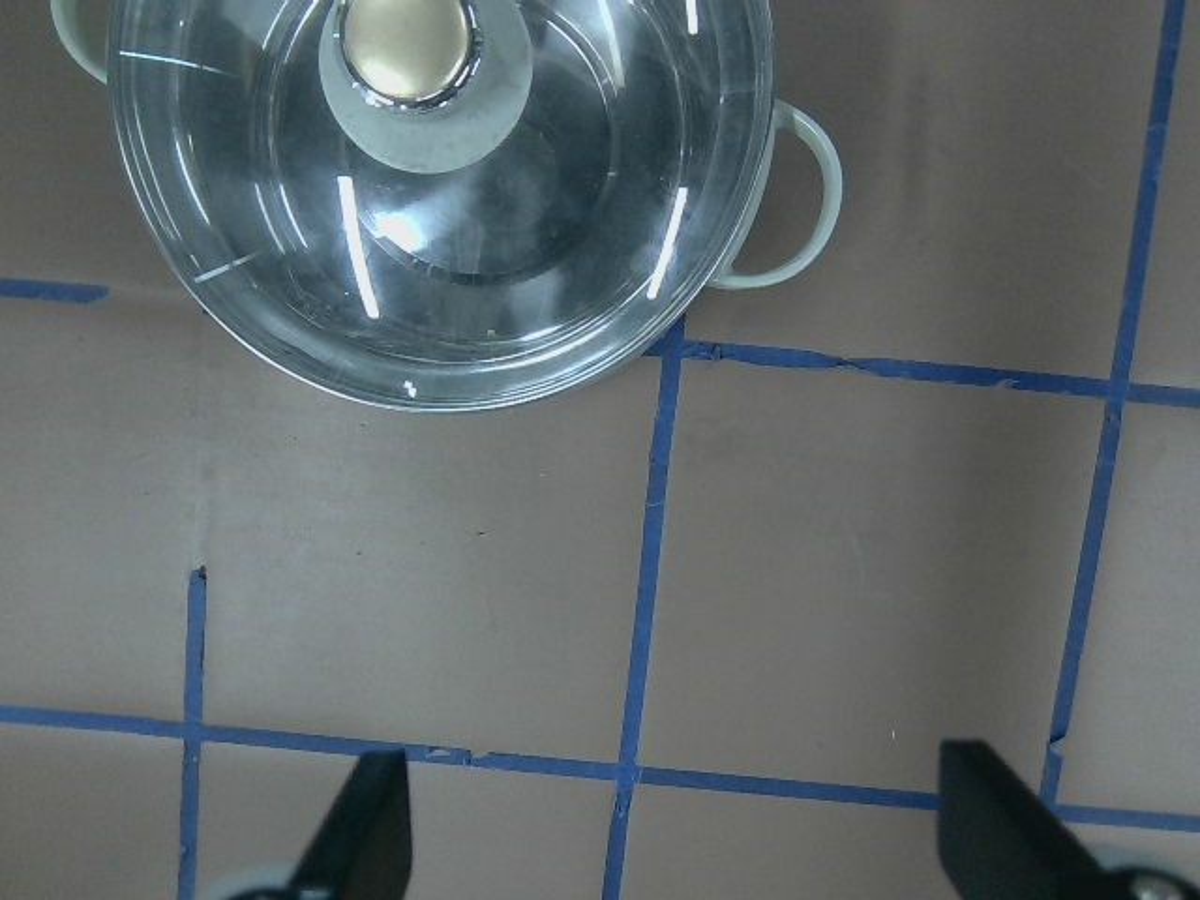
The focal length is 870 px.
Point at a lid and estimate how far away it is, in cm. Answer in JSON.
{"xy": [443, 205], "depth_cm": 41.9}
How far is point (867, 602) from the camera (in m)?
0.473
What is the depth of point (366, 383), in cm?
33.5
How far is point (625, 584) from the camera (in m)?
0.472
